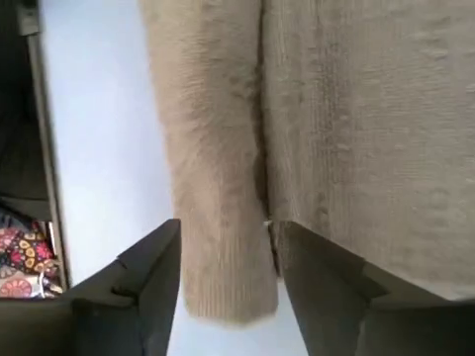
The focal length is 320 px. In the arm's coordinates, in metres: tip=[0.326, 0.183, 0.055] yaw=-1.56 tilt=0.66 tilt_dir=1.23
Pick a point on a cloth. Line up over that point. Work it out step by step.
Cloth: at (371, 80)
Spot straight below the gripper: (267, 214)
Error right in the image ≈ 0.032 m
Error up in the image ≈ 0.055 m
Image right, in the arm's axes = (cos(yaw), sin(yaw)) = (cos(-1.56), sin(-1.56)) = (0.011, -1.000)
Image up, in the arm's axes = (-sin(yaw), cos(yaw)) = (1.000, 0.011)
Move = error right · image right + error up · image up = 0.032 · (0.011, -1.000) + 0.055 · (1.000, 0.011) = (0.055, -0.031) m
New position = tip + move = (0.326, 0.183) + (0.055, -0.031) = (0.381, 0.152) m
Length of the move = √(0.055² + (-0.031)²) = 0.063 m
Lined up already (within 0.02 m)? 0.063 ≥ 0.02, so no
